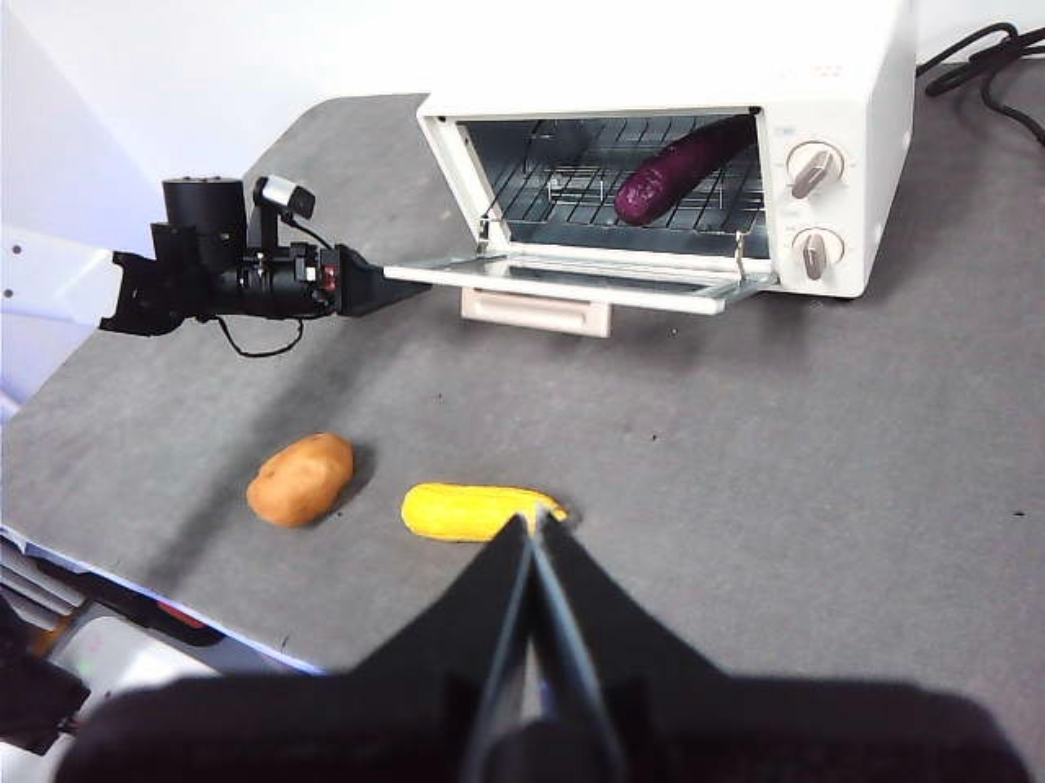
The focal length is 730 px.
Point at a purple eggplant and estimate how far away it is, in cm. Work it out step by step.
Pixel: (684, 168)
Edge pixels: (668, 146), (699, 184)
Size in the image = √((699 - 668)² + (184 - 146)²) = 49 px
True size ≈ 3.9 cm
Distance = focal length × true size / size in the image = 730 × 3.9 / 49 = 58.1 cm
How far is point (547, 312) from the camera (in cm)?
58.9
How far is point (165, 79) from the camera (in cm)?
129.3
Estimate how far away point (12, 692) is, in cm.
53.6
